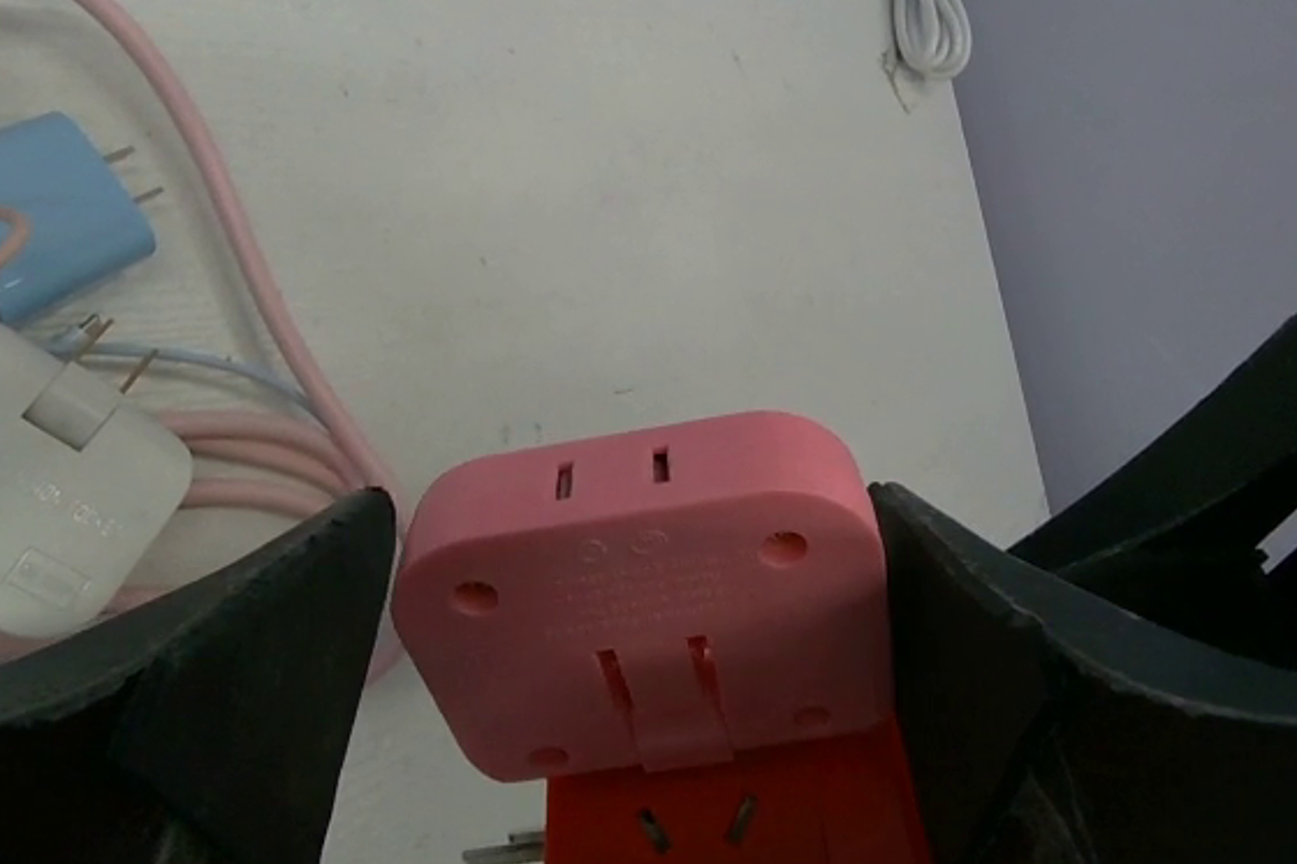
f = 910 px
Q1. If a robot asked for the item further left, in the camera's view, chose wrongly, which did it take, the white adapter or the pink plug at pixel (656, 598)?
A1. the pink plug

Q2. From the camera's view, which of right or left makes the statement 'the pink plug lies to the ___ of the white adapter' true?
A2. right

Q3. By the rule that equal-sized things look smaller with distance, which of two equal-sized objects at these positions would seem largest, the white adapter or the pink plug?
A3. the pink plug

Q4. Suppose someone stood far beyond both objects, looking straight back toward the camera. Which would be farther from them, the white adapter or the pink plug?
A4. the pink plug

